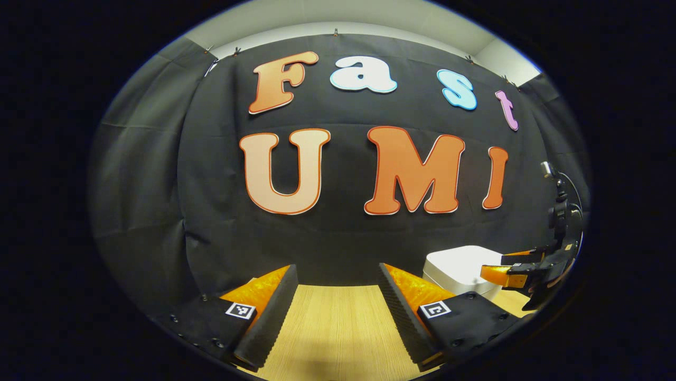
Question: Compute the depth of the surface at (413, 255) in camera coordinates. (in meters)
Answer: 0.585 meters

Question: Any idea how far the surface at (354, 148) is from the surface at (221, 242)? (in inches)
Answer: 25.6 inches

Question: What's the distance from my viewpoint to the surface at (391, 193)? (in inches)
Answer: 21.1 inches

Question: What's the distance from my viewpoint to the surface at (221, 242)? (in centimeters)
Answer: 54.0 centimeters

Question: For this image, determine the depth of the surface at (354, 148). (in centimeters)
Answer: 52.3 centimeters

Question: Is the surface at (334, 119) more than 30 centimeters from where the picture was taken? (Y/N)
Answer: Y

